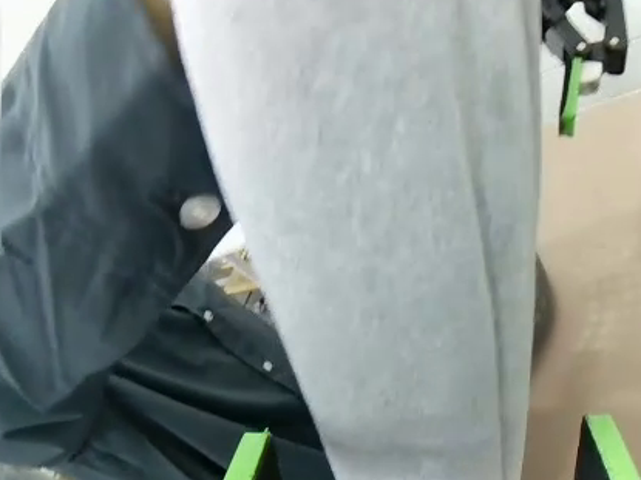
Could you estimate how far the spot at pixel column 301, row 479 is from the camera? [m] Answer in JSON.
Answer:
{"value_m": 0.606}
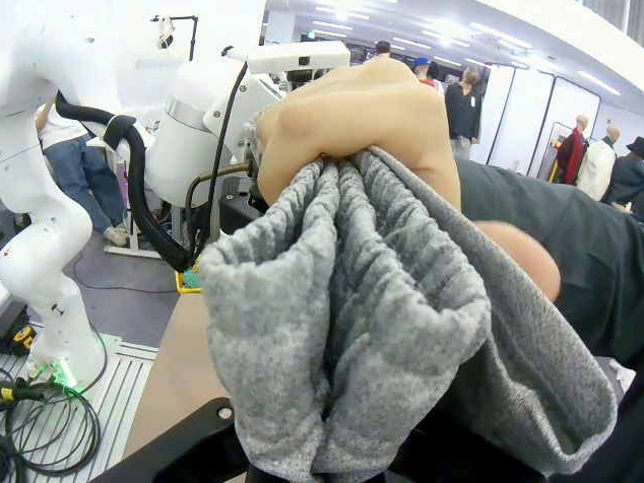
Could you estimate how far the spot at pixel column 632, row 194 is from the camera? [m] Answer in JSON.
Answer:
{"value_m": 2.437}
